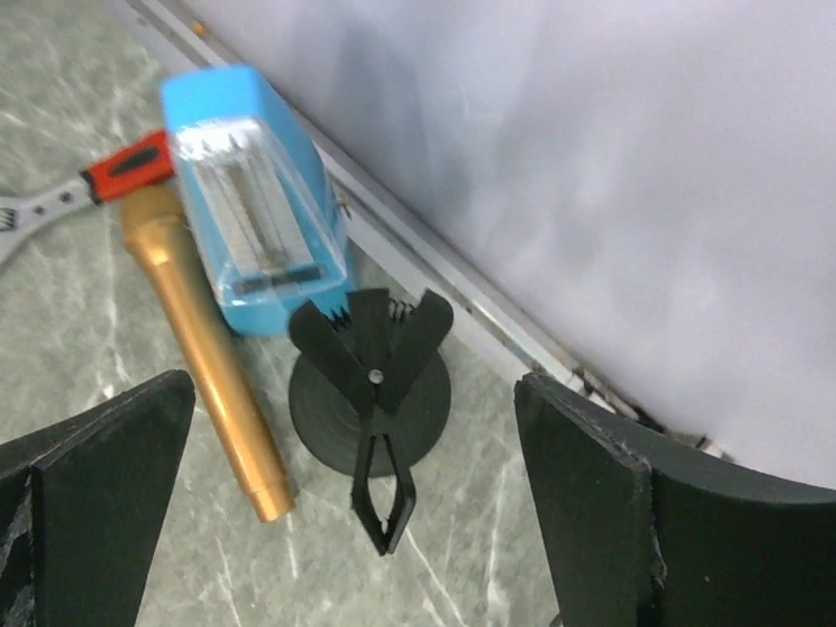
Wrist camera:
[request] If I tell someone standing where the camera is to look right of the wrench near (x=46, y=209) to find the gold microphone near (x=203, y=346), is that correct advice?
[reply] Yes.
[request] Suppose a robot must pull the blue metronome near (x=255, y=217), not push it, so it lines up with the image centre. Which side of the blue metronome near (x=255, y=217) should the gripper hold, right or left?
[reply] Right.
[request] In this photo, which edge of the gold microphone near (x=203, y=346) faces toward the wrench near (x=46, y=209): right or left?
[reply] Left.
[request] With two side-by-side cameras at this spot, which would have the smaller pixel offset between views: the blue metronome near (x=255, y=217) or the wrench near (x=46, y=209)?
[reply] The wrench.
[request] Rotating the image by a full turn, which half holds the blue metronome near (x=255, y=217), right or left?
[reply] Left.
